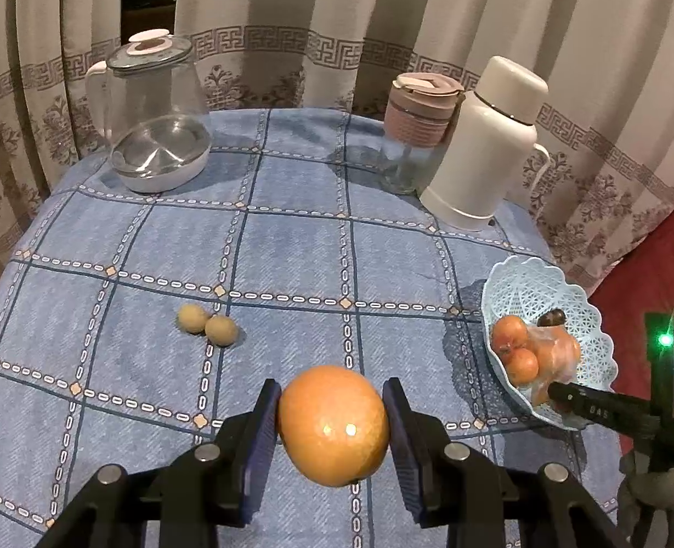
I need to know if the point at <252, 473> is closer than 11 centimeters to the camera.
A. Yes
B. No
A. Yes
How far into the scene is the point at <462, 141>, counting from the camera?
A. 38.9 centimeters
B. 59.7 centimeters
A. 38.9 centimeters
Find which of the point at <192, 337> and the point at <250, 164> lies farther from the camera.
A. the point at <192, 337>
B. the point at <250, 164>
B. the point at <250, 164>
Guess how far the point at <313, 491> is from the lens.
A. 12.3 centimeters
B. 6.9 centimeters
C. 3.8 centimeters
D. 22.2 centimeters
D. 22.2 centimeters
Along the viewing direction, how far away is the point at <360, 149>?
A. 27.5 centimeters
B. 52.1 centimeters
B. 52.1 centimeters
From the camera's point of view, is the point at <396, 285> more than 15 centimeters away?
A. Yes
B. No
A. Yes
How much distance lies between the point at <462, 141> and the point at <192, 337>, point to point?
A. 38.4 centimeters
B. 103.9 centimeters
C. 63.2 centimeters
A. 38.4 centimeters
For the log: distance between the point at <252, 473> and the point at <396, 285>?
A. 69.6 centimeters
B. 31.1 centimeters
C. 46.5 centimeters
B. 31.1 centimeters
